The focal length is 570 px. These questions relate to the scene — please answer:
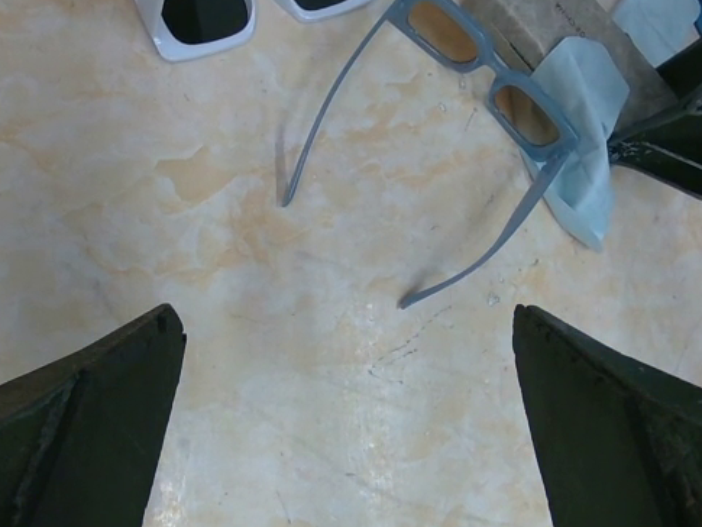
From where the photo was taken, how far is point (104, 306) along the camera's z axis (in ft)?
0.94

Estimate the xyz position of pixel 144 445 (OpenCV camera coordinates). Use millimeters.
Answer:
(-45, 39, 122)

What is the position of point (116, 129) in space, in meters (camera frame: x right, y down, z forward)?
(-0.124, -0.071, 0.294)

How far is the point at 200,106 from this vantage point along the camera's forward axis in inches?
12.25

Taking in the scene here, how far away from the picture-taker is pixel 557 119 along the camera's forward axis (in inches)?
13.70

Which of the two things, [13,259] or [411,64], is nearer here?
[13,259]

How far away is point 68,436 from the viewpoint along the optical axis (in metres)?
0.09

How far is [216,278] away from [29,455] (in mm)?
230

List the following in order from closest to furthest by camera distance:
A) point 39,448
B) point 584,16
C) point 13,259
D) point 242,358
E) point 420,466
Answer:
point 39,448
point 13,259
point 242,358
point 420,466
point 584,16

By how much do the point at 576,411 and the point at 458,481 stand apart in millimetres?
264

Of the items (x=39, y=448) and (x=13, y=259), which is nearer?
(x=39, y=448)

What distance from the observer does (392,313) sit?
344 millimetres

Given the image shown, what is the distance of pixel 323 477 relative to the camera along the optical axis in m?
0.32

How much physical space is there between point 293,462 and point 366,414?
0.05 metres

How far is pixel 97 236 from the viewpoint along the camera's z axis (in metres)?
0.29

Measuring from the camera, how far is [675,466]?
76 millimetres

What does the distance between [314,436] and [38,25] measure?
264 mm

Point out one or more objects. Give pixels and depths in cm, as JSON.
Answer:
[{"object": "marble-patterned table", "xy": [48, 219], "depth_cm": 27.9}]
